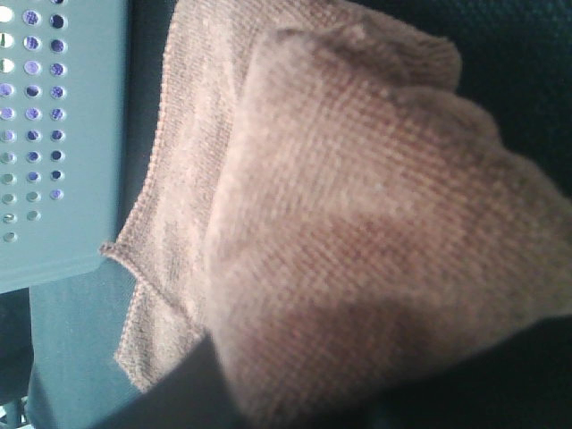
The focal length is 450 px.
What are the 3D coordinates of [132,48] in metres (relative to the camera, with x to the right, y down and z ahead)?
(-0.080, -0.079, 0.235)

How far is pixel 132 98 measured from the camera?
0.244 meters

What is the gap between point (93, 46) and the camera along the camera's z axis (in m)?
0.215

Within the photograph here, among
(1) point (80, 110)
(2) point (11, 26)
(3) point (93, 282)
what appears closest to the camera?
(2) point (11, 26)

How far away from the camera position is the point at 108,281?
31.2cm

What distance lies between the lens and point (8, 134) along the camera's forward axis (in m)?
0.208

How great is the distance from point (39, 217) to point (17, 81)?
7.3 cm

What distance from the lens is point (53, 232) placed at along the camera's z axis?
0.246 m

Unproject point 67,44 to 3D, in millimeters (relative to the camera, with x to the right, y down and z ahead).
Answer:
(-100, -71, 207)

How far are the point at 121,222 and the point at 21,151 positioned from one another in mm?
75

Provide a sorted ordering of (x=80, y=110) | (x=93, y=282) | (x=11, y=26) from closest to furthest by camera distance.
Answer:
1. (x=11, y=26)
2. (x=80, y=110)
3. (x=93, y=282)

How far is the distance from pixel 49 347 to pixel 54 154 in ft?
1.075

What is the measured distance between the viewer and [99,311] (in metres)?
0.335

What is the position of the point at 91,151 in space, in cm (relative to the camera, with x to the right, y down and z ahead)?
(-10.3, -2.5, 23.9)

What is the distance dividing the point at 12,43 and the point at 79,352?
28.4 cm

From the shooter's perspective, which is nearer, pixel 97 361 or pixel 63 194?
pixel 63 194

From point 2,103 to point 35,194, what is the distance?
1.96 inches

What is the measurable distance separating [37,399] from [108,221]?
42.2 cm

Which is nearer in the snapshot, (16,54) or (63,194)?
(16,54)

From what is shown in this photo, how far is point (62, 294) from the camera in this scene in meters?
0.413

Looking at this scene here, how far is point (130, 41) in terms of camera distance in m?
0.230

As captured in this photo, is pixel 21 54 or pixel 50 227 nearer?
pixel 21 54

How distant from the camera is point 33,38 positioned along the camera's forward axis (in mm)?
196
